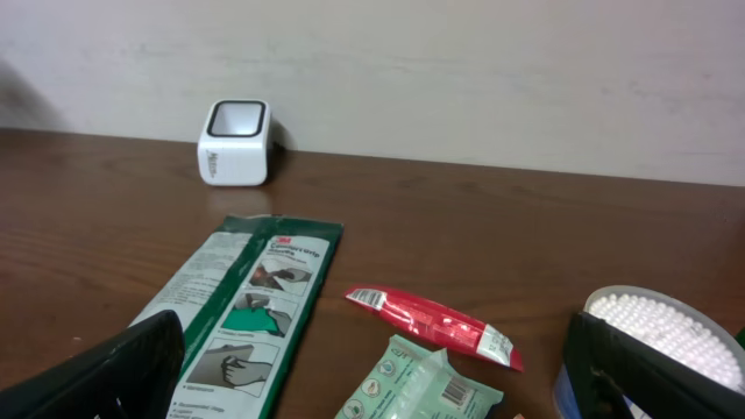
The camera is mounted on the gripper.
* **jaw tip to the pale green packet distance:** 16.3 cm
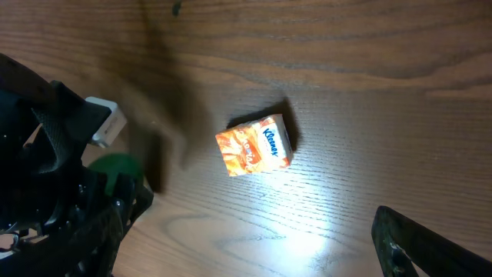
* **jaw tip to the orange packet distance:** 16.1 cm
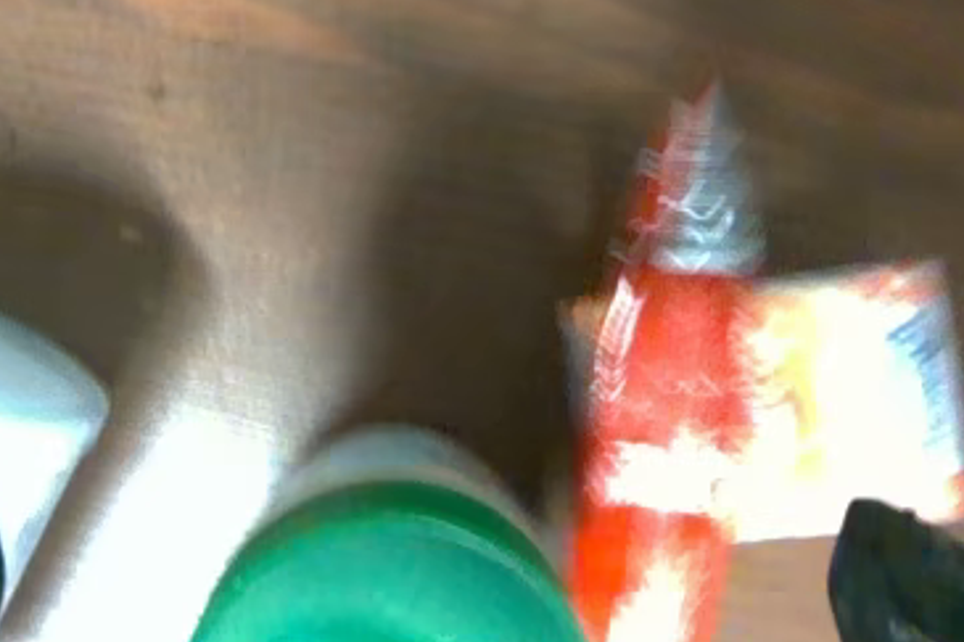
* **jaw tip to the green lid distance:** 3.3 cm
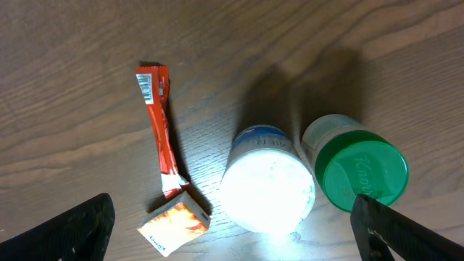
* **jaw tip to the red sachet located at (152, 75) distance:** 19.6 cm
